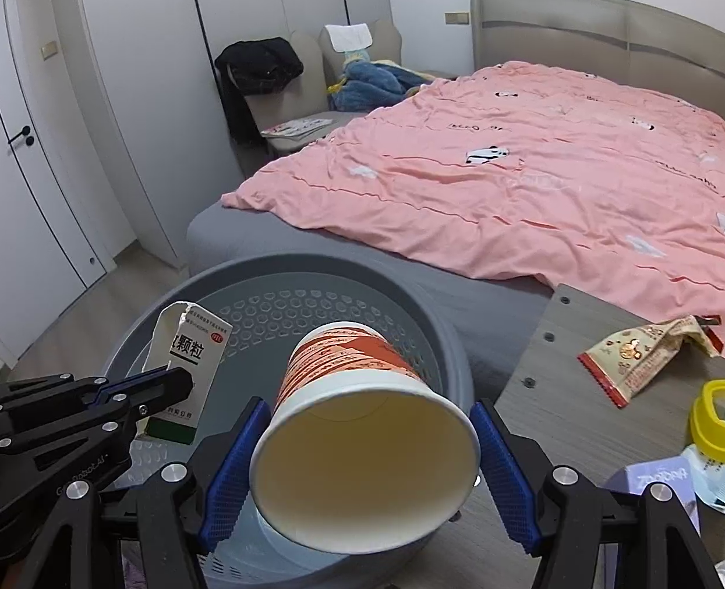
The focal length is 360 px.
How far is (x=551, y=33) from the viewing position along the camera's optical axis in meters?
1.386

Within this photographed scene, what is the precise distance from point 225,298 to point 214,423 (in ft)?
0.417

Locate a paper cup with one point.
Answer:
(363, 435)

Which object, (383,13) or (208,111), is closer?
(208,111)

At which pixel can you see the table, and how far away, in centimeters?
(545,388), 19.5 centimeters

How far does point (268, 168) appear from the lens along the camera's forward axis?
832 mm

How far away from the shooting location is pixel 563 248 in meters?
0.422

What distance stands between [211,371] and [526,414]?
18.6 centimetres

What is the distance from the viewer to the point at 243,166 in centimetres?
164.0

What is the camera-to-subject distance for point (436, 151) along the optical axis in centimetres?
75.1

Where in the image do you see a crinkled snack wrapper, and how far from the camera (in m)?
(643, 359), 0.176 m

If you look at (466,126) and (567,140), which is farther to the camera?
(466,126)

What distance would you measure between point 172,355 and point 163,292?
4.935ft

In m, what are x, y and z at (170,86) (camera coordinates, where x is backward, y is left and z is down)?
(-1.179, 0.819, -0.899)

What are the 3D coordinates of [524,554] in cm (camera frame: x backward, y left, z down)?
(-12.7, -7.9, 12.6)

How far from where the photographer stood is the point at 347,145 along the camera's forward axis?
0.858 m

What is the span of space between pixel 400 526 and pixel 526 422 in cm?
12.2

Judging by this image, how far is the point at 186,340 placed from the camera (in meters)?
0.177

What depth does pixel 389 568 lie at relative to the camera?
0.123 m
